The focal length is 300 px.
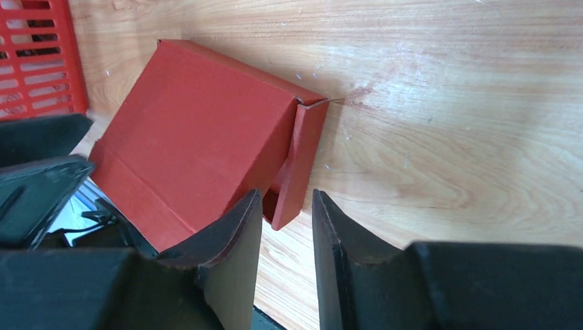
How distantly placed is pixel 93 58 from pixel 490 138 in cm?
39.5

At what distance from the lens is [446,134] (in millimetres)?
130

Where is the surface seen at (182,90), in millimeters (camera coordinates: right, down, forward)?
(-64, -44, 177)

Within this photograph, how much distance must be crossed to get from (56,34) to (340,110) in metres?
0.362

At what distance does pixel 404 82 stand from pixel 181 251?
11.3 cm

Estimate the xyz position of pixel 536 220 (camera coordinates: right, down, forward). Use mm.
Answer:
(96, 22, 119)

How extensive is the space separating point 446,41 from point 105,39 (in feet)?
1.074

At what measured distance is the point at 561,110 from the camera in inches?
4.10

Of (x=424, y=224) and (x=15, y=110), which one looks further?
(x=15, y=110)

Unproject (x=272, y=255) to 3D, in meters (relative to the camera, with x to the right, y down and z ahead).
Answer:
(-0.015, 0.070, 0.237)

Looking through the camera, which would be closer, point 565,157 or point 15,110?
point 565,157

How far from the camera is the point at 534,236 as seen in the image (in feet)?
0.396

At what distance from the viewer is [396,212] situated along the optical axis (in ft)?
0.514

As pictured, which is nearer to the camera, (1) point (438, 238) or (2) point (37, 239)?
(1) point (438, 238)

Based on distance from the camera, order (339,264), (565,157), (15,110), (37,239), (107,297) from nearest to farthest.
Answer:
(107,297) < (339,264) < (565,157) < (37,239) < (15,110)

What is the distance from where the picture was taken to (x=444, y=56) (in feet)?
0.397

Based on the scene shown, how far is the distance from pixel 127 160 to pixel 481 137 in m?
0.186

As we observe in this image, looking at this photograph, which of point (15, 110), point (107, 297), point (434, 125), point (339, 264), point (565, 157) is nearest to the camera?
point (107, 297)

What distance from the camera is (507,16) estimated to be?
0.345 ft

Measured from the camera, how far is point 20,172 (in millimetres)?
161

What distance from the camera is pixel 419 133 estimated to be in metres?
0.137

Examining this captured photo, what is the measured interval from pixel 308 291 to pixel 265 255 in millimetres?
45

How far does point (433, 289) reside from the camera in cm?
3.3
